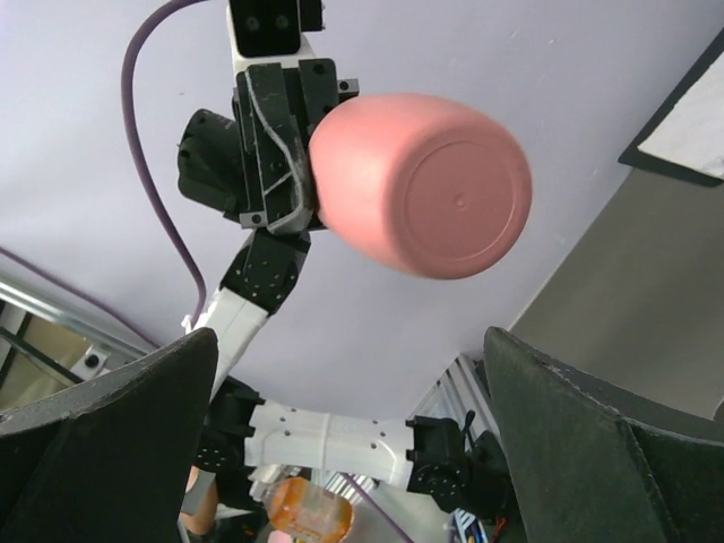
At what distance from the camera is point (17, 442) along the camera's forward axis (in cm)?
6.1

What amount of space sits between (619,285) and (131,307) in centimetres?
79.3

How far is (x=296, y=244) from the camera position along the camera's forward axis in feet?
1.226

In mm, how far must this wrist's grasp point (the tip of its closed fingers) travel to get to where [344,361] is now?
720

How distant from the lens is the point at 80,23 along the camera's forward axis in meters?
0.643

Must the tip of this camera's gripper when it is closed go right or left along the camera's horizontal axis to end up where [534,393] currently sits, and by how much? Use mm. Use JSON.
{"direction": "right", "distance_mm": 46}

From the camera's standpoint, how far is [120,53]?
2.159 feet

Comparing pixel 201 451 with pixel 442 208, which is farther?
pixel 201 451

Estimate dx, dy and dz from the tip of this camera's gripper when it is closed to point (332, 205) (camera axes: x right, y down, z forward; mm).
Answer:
(-8, -48, 28)

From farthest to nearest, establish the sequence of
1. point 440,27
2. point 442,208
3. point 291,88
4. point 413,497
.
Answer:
1. point 413,497
2. point 440,27
3. point 291,88
4. point 442,208

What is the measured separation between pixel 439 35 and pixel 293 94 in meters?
0.503

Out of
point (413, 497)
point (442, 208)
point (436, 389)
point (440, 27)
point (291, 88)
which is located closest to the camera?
point (442, 208)

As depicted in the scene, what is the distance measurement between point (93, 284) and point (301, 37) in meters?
0.688

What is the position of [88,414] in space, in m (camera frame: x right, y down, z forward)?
(-0.048, 0.025, 0.078)

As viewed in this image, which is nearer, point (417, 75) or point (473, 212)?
point (473, 212)

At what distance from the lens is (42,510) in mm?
66

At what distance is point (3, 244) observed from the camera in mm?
760

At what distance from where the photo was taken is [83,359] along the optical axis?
780 mm

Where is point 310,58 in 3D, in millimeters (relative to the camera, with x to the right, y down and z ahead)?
(-34, -144, 292)

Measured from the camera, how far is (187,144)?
1.105ft

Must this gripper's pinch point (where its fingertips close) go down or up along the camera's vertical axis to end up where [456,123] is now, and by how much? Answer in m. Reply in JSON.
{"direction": "up", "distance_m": 0.064}

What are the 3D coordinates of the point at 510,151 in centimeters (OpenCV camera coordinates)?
(4.5, -3.8, 13.4)

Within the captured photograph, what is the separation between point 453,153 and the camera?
0.131 m

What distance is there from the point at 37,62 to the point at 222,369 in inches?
23.24

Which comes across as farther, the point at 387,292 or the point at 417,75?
the point at 387,292

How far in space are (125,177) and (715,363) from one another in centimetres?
82.6

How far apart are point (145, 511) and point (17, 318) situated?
0.956 metres
